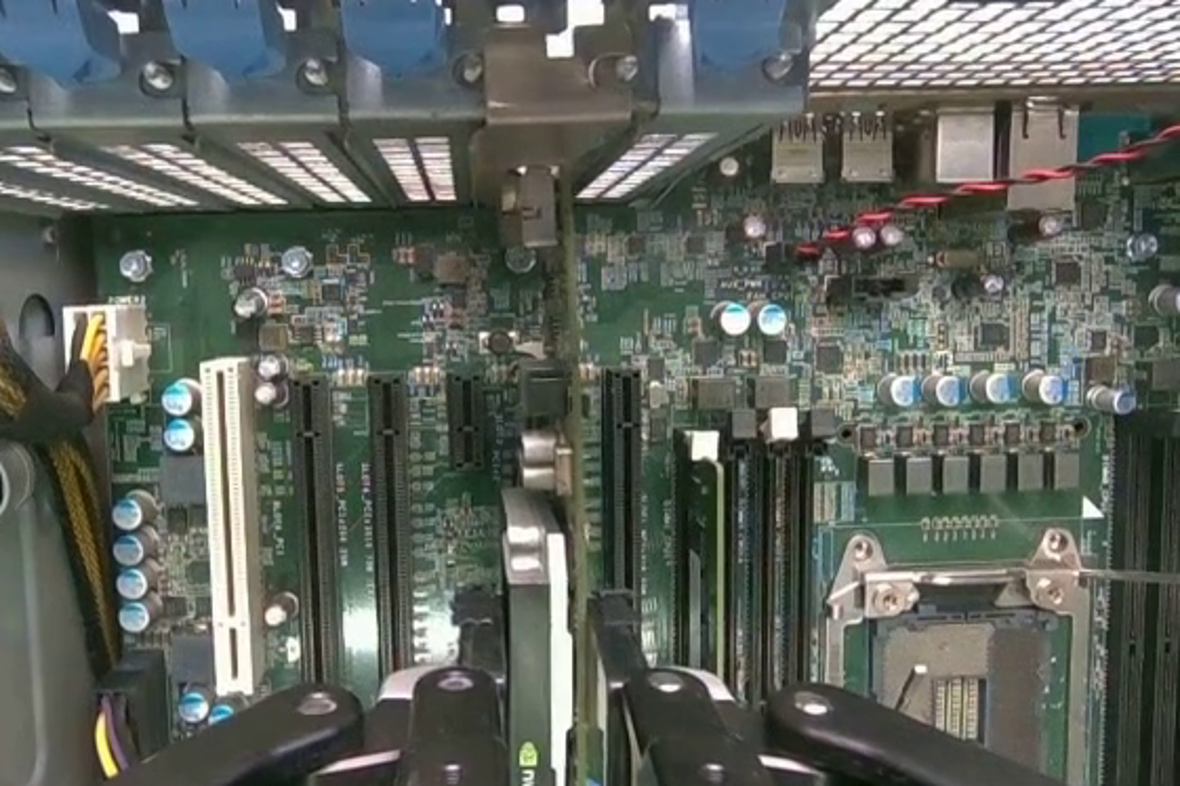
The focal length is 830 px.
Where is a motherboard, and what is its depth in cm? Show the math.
Pixel: (846, 402)
Opposite edges: (109, 416), (1113, 476)
Apparent span = √((1113 - 109)² + (476 - 416)²) = 1006 px
Actual span ≈ 27.6 cm
Distance = focal length × actual span / apparent span = 830 × 27.6 / 1006 = 22.8 cm
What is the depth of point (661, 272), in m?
0.221
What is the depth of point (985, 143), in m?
0.194
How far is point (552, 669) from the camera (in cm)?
14.7
